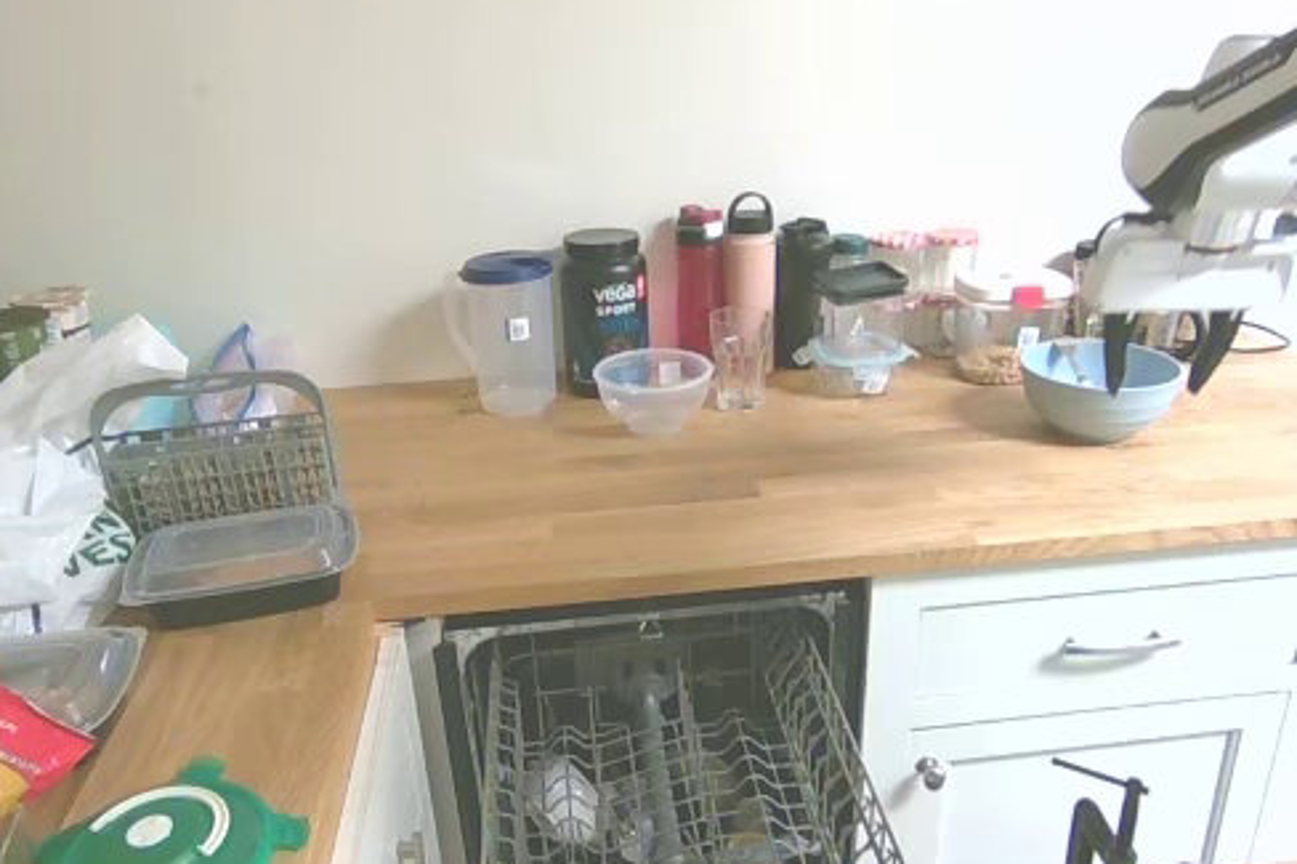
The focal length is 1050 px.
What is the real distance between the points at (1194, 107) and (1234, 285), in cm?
27.3
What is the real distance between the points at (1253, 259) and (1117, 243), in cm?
13.9
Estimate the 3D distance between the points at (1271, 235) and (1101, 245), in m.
0.146
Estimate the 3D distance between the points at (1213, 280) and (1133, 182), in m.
0.204
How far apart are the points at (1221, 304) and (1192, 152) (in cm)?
26.8
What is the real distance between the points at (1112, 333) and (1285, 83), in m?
0.350
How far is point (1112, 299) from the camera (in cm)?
100.5
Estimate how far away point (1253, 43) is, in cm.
88.1
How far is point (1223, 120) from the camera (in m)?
0.780
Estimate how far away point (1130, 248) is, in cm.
97.9
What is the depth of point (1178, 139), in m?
0.822
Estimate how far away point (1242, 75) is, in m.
0.762
